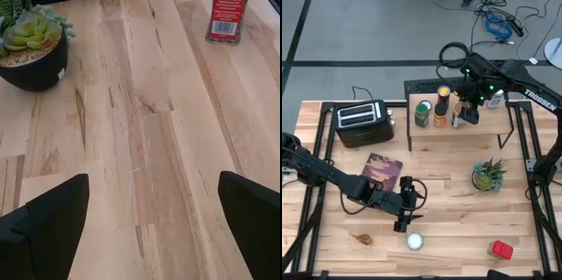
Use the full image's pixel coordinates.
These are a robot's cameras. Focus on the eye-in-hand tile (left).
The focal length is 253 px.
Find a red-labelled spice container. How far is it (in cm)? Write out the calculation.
Pixel: (226, 21)
Edges: (211, 18), (241, 23)
Size in the image = √((241 − 211)² + (23 − 18)²) = 30 px
Physical size ≈ 3.8 cm
Depth = focal length × physical size / size in the image = 253 × 3.8 / 30 = 32.0 cm
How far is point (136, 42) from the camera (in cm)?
37.6
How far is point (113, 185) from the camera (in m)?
0.256
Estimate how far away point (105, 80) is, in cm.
33.9
